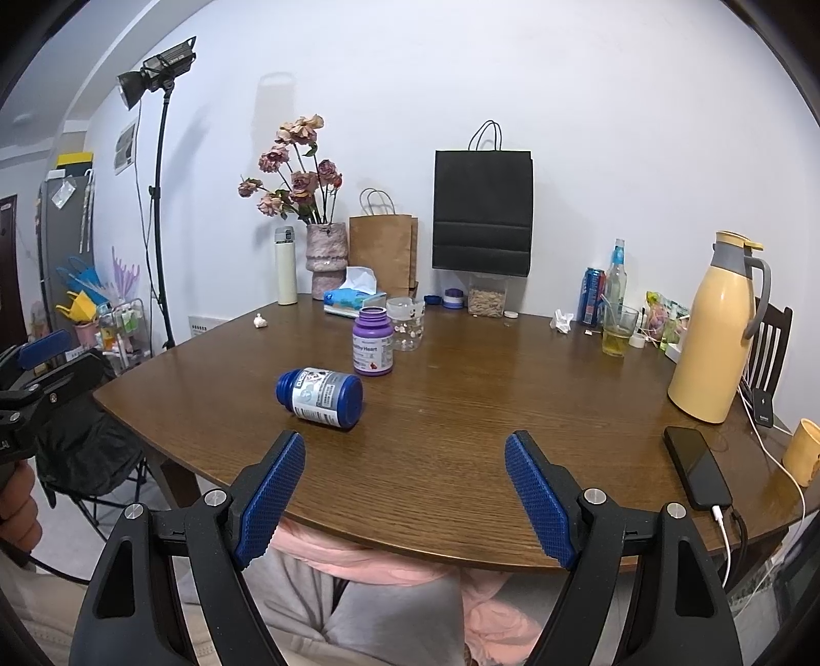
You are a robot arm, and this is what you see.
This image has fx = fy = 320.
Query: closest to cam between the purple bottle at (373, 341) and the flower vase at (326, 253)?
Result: The purple bottle
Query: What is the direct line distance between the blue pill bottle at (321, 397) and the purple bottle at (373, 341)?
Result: About 151 mm
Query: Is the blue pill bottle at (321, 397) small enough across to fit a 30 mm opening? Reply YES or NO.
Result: NO
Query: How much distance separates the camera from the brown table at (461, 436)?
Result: About 352 mm
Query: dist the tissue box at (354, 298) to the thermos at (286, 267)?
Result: About 273 mm
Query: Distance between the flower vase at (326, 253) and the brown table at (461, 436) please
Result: About 712 mm
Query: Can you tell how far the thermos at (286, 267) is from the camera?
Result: About 855 mm
